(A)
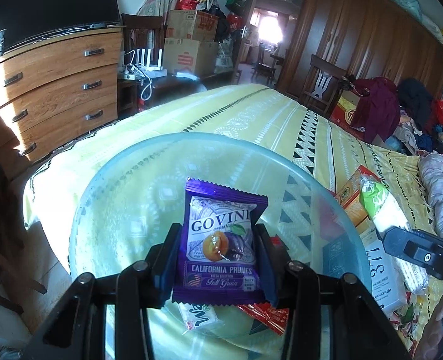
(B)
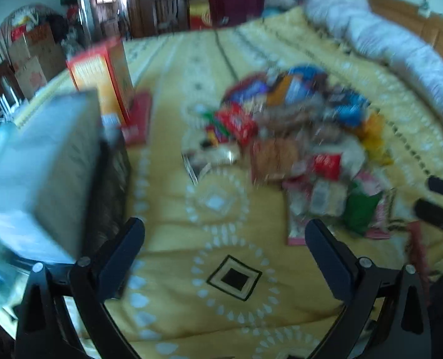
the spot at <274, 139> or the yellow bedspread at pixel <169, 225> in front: The yellow bedspread at pixel <169, 225>
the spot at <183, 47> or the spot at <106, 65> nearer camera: The spot at <106, 65>
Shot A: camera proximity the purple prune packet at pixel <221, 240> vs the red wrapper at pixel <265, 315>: The purple prune packet
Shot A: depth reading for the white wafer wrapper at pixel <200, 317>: 17cm
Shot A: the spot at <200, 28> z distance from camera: 117cm
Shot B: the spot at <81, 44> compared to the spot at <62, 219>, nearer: The spot at <62, 219>
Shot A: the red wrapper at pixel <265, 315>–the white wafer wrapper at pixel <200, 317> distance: 9cm
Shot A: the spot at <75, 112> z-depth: 71cm
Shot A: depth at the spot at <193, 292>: 8cm
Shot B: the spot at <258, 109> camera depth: 25cm
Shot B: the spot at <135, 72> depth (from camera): 45cm
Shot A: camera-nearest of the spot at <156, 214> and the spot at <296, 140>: The spot at <156, 214>
